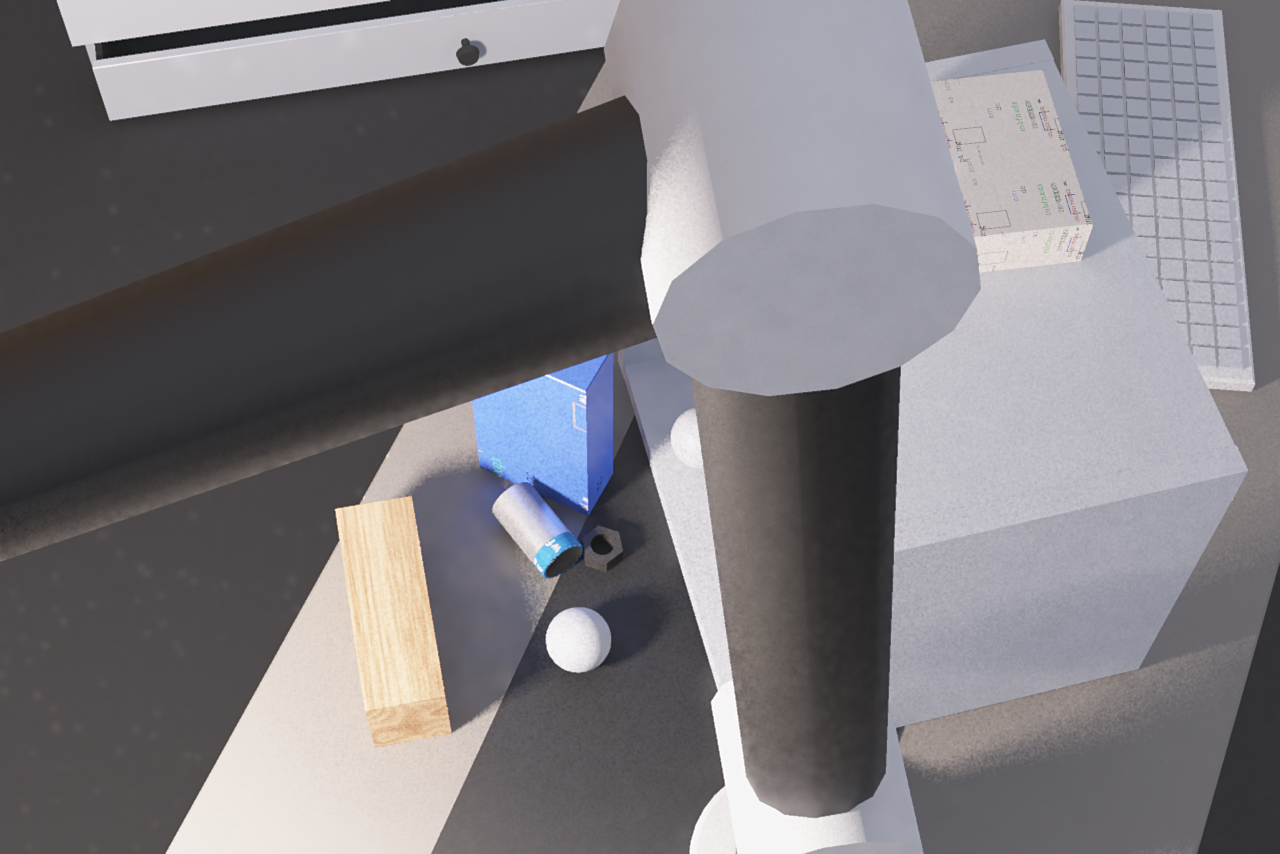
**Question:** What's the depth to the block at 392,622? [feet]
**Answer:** 4.3

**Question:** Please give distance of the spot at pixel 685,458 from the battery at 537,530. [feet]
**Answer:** 0.4

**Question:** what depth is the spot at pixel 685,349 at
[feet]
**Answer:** 2.0

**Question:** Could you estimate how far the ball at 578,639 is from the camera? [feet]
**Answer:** 4.3

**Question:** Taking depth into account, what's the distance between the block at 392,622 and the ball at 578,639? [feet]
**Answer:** 0.4

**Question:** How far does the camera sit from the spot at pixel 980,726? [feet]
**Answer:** 4.4

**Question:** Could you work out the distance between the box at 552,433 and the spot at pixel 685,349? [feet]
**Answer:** 2.3

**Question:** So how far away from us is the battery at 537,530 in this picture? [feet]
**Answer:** 4.5

